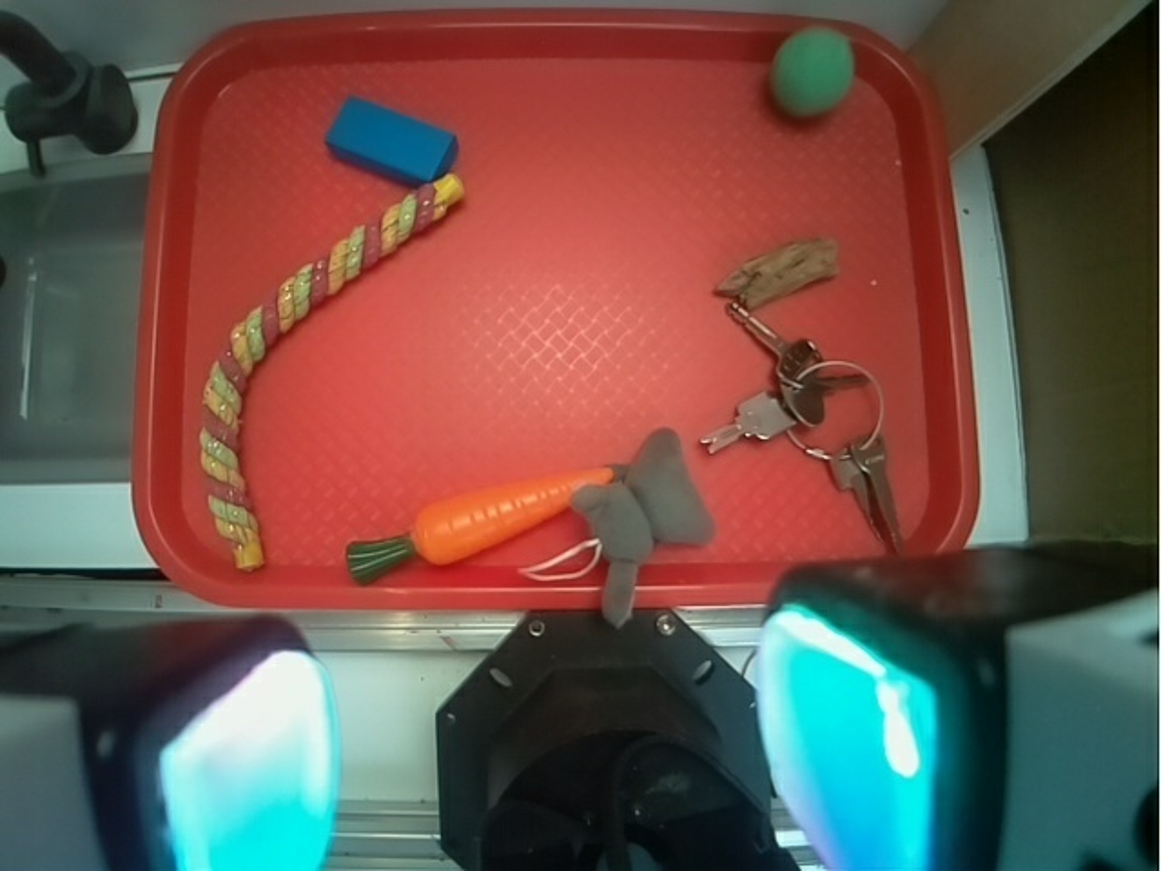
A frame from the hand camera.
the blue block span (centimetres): 6.8
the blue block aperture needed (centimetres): 3.4
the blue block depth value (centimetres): 31.1
